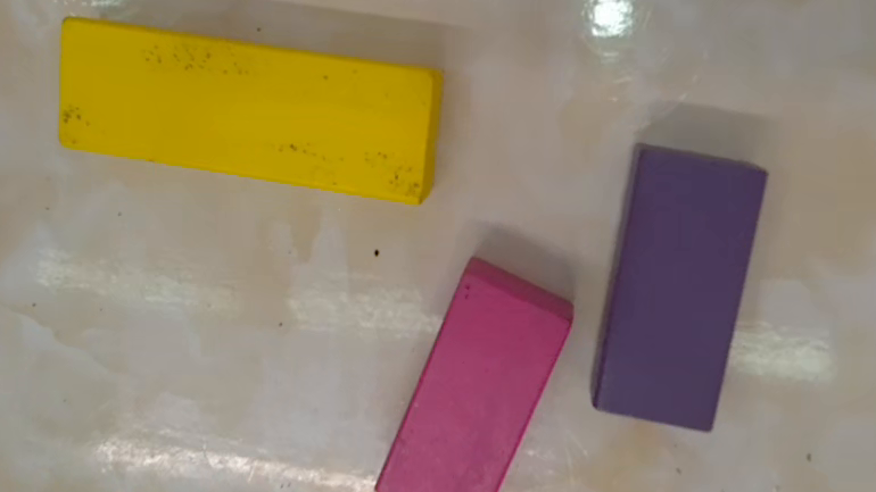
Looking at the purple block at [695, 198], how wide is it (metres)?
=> 0.030 metres
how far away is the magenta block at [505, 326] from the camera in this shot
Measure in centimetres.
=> 18.6 centimetres
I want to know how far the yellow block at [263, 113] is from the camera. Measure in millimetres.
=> 184 millimetres
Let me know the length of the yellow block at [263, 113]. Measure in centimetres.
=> 9.2 centimetres
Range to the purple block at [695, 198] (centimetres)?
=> 17.7 centimetres
